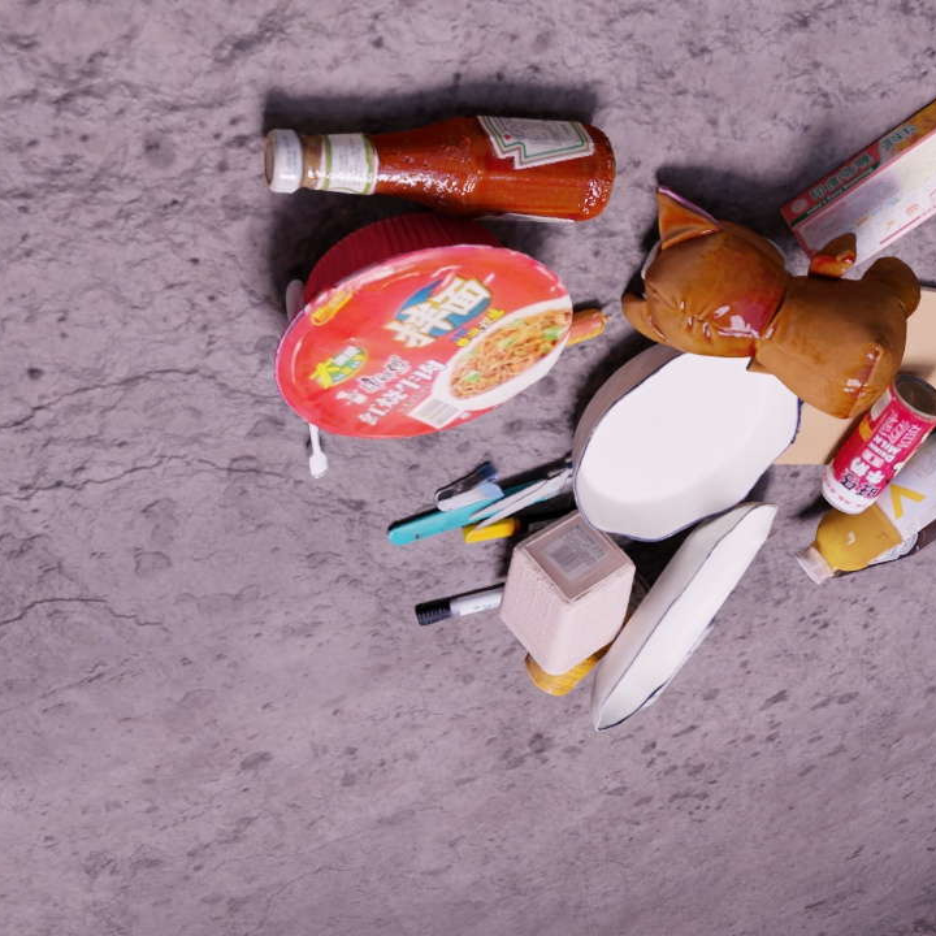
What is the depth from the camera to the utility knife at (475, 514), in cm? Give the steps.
Edges: (388, 537), (563, 483)
Actual size across the line of sight: about 15.4 cm
Apparent size = sqrt((563 - 388)^2 + (537 - 483)^2) = 183 px
Focal length: about 1190 px
Depth = focal length * actual size / apparent size = 1190 * 15.4 / 183 = 100.1 cm
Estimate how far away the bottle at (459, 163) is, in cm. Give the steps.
Edges: (263, 154), (614, 174)
Actual size across the line of sight: about 20.8 cm
Apparent size = sqrt((614 - 263)^2 + (174 - 154)^2) = 352 px
Depth = focal length * actual size / apparent size = 1190 * 20.8 / 352 = 70.3 cm
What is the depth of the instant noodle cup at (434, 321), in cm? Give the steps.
Edges: (281, 334), (569, 332)
Actual size across the line of sight: about 18.5 cm
Apparent size = sqrt((569 - 281)^2 + (334 - 332)^2) = 288 px
Depth = focal length * actual size / apparent size = 1190 * 18.5 / 288 = 76.4 cm
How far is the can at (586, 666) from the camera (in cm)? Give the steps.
Edges: (527, 674), (649, 585)
Actual size across the line of sight: about 14.8 cm
Apparent size = sqrt((649 - 527)^2 + (674 - 585)^2) = 151 px
Depth = focal length * actual size / apparent size = 1190 * 14.8 / 151 = 116.6 cm
